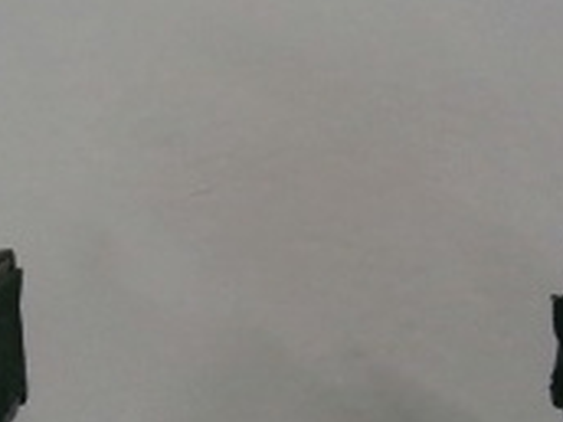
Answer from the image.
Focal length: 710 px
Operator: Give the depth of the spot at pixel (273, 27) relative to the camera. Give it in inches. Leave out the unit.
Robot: 6.9
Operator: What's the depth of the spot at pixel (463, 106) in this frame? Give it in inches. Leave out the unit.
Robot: 6.6
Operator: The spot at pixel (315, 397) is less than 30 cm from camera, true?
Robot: Yes.
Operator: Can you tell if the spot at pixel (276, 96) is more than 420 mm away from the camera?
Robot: No.
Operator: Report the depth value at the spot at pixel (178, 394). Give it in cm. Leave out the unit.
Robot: 13.1
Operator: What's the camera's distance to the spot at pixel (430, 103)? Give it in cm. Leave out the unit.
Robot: 16.8
